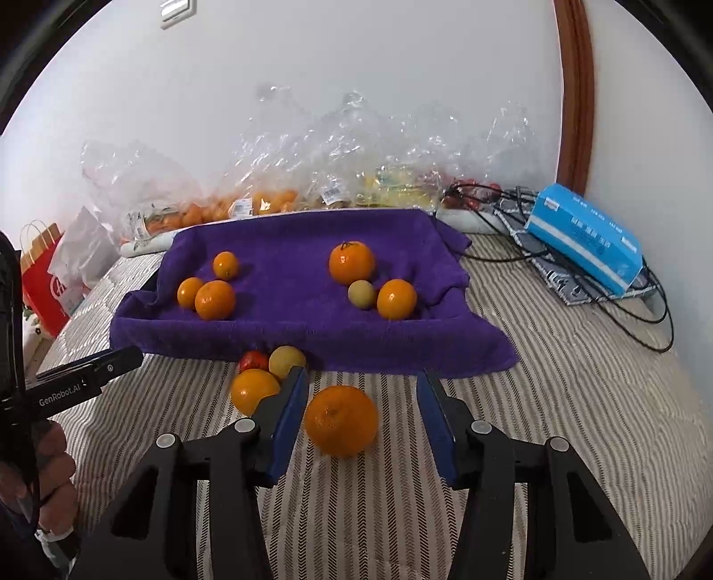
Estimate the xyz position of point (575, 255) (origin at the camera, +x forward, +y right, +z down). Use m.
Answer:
(0.251, 0.257, -0.058)

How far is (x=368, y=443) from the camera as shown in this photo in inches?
5.49

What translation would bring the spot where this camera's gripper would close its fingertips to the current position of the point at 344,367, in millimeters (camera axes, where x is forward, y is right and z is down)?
(67, -14, 10)

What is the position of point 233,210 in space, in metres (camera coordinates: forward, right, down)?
(0.421, -0.223, -0.162)

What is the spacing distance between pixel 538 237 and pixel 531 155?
0.959 feet

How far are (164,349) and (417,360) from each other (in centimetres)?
22.5

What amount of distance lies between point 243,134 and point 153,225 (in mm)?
232

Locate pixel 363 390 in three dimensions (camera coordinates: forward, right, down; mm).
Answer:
(186, 2, 60)

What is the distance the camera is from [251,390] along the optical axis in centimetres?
15.6

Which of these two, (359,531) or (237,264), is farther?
(237,264)

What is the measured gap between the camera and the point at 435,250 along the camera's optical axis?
25.6 cm

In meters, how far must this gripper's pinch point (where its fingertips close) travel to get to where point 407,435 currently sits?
0.059

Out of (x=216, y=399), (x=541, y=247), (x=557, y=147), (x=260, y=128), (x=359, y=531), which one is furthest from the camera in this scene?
(x=557, y=147)

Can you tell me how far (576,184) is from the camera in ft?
1.376

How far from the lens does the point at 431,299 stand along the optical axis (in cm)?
22.6

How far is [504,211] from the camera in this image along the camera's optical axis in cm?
32.5

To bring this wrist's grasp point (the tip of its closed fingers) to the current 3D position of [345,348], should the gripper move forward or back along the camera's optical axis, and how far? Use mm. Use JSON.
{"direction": "forward", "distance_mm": 58}

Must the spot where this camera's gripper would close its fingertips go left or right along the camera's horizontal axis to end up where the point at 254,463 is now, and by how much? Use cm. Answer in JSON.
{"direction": "left", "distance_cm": 3.1}

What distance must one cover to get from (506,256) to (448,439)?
0.994 feet

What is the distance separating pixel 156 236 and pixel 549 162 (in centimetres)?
80.3

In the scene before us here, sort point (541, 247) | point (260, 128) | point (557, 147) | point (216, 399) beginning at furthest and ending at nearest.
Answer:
point (557, 147) → point (260, 128) → point (541, 247) → point (216, 399)

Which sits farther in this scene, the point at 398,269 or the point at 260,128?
the point at 260,128

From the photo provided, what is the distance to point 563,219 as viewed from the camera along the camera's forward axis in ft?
0.797

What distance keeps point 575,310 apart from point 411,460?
229mm

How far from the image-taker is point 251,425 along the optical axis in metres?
0.074

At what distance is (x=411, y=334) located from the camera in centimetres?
17.7

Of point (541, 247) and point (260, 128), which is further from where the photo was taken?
point (260, 128)
